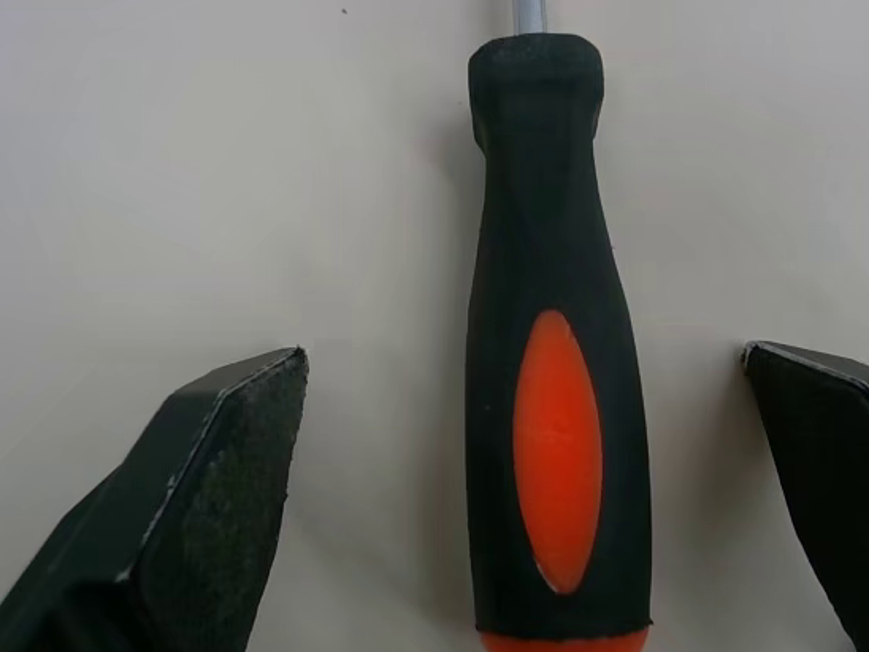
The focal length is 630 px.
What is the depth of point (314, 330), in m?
0.10
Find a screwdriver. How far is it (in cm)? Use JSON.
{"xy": [555, 413], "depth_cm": 8.1}
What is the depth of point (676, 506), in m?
0.10
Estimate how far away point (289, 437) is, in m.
0.09
